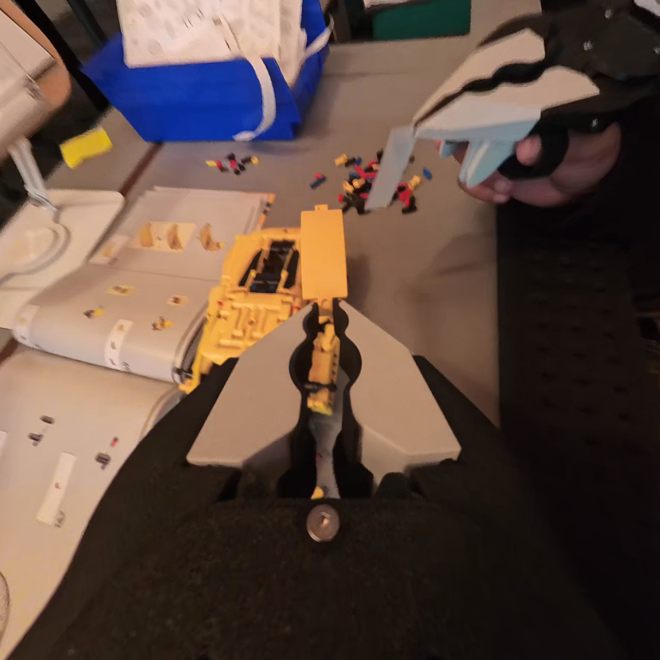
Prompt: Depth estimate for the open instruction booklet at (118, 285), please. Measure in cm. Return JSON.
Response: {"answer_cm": 30.6}

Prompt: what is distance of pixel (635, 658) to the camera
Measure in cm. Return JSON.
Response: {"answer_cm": 14.6}

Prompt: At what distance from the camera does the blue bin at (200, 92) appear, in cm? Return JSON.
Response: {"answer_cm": 36.8}

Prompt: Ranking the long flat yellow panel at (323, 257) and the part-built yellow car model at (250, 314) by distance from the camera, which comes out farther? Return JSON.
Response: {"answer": "part-built yellow car model"}

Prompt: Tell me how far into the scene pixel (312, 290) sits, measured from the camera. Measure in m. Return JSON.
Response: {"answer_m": 0.147}

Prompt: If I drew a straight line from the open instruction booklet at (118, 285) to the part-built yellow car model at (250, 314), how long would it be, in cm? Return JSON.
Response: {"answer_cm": 20.0}

